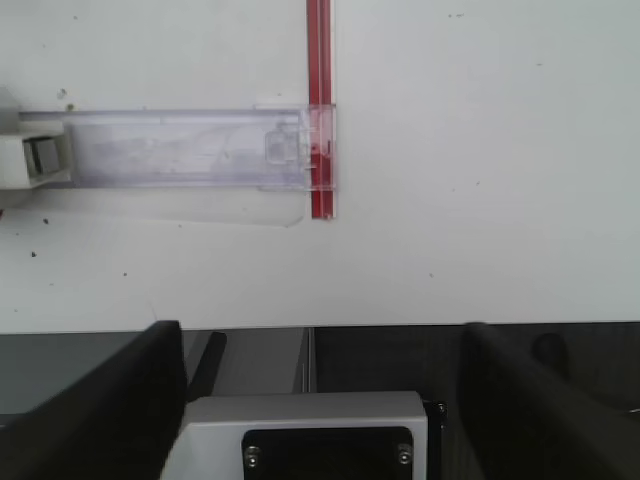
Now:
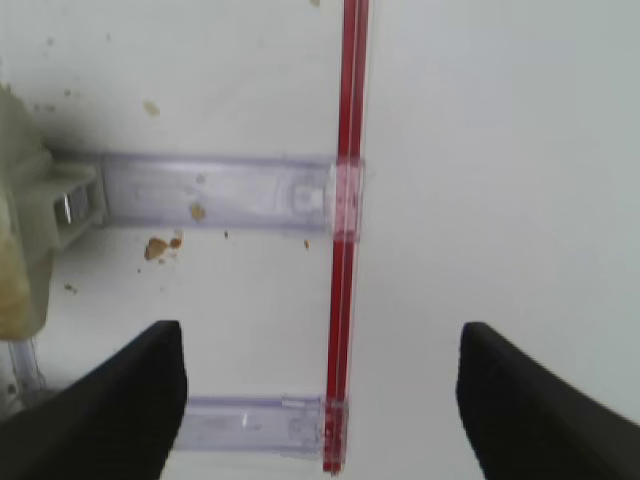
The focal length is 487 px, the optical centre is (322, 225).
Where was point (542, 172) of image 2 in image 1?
out of view
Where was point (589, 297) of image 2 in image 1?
out of view
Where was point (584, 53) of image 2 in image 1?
out of view
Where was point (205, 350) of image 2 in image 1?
[155, 45]
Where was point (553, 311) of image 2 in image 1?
out of view
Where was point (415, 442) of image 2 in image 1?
[421, 176]
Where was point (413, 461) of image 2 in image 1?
[421, 205]
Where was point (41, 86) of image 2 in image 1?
out of view
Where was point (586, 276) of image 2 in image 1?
out of view
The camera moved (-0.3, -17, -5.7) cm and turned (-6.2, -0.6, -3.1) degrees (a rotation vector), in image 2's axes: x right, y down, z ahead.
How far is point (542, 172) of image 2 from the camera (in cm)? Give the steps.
In image 1: out of view, so can't triangulate
Estimated depth: about 22.4 cm
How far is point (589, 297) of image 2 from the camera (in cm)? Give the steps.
In image 1: out of view, so can't triangulate
Estimated depth: about 24.8 cm
